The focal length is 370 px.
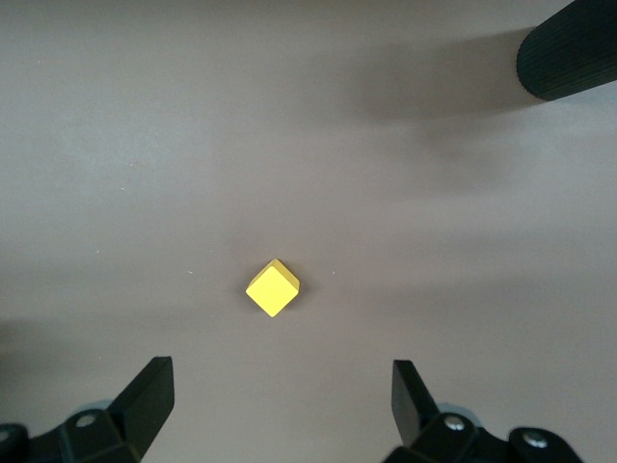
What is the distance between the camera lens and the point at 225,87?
0.485m

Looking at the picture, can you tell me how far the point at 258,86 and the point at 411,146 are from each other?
21.5 centimetres

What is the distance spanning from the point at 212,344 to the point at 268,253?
0.158 m

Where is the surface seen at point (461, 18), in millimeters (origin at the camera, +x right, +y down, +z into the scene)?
(192, -273, 471)

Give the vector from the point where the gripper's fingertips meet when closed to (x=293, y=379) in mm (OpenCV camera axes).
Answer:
(-15, 154, 378)

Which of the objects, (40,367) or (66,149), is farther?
(40,367)

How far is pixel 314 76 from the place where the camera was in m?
0.482

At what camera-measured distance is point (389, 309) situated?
0.526 m

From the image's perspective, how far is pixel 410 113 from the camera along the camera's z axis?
488 mm

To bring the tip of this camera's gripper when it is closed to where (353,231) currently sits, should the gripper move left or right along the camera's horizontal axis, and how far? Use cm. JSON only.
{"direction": "right", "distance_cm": 6.8}

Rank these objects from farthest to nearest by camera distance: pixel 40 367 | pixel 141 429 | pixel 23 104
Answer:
pixel 40 367
pixel 23 104
pixel 141 429

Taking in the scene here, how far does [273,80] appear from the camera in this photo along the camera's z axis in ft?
1.585

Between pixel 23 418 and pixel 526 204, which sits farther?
pixel 23 418

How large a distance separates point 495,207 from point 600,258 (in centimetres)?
16.8

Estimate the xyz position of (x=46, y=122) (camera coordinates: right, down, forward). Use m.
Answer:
(-0.352, -0.147, 0.492)

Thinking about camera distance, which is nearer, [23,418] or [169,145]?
[169,145]

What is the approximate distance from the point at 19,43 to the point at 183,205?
0.291 meters

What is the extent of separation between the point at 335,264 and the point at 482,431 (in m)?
0.412

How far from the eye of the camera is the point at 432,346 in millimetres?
533

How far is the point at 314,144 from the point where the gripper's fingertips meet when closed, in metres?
0.375

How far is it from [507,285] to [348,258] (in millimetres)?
227

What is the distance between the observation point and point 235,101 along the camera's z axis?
48.7 centimetres

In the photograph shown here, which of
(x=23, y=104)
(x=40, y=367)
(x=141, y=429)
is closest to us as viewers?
(x=141, y=429)

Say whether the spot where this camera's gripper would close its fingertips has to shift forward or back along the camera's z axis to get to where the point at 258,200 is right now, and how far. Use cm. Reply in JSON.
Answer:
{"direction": "forward", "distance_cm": 34.1}

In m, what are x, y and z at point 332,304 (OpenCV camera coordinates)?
(0.030, 0.100, 0.525)

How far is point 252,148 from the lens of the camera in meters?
0.496

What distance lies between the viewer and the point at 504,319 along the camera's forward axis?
52.7 cm
